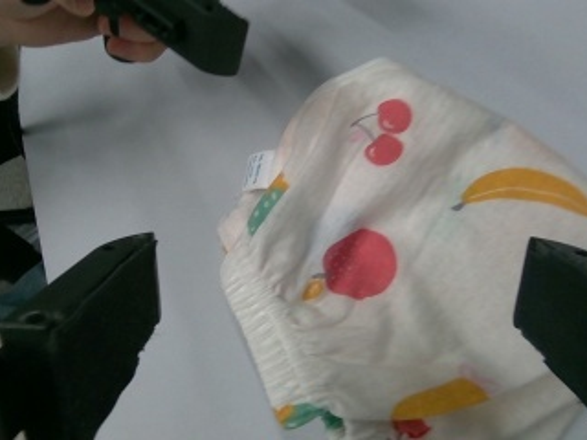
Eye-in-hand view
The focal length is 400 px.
Looking at this photo, is the spot at pixel x=455, y=147 farther from the camera than the spot at pixel x=472, y=400?
[A] Yes
[B] No
A
How far away from the viewer does the spot at pixel x=376, y=301 sit?
[A] 0.264 meters
[B] 0.478 meters
[C] 0.081 meters
[D] 0.146 meters
D
what is distance between the spot at pixel x=424, y=200 and the spot at pixel x=576, y=123
[A] 0.047 meters
[B] 0.120 meters
[C] 0.075 meters
[D] 0.030 meters
C
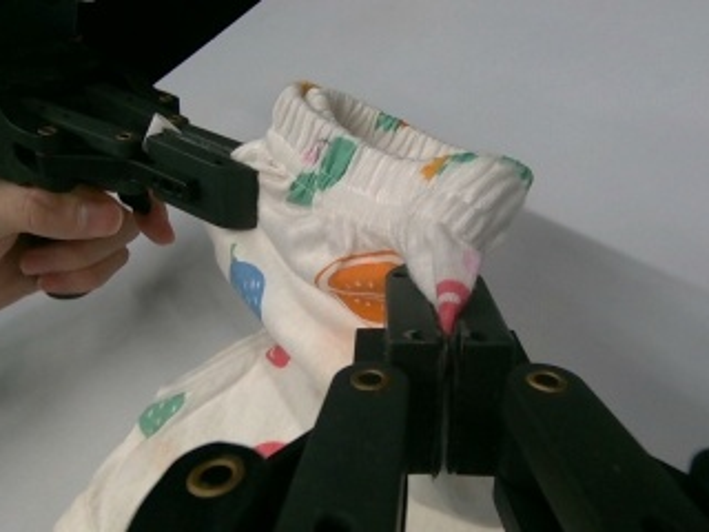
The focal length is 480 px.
Looking at this photo, is the spot at pixel x=517, y=89 farther from the camera than the spot at pixel x=422, y=38?
[A] No
[B] Yes
A
How far away from the viewer does the spot at pixel x=555, y=309 sit?
[A] 0.738 meters
[B] 0.077 meters
[C] 0.163 meters
[D] 0.347 meters
C
what is distance between the spot at pixel x=694, y=433 and the spot at pixel x=114, y=464
[A] 0.101 meters
[B] 0.147 meters
[C] 0.214 meters
[D] 0.312 meters
C
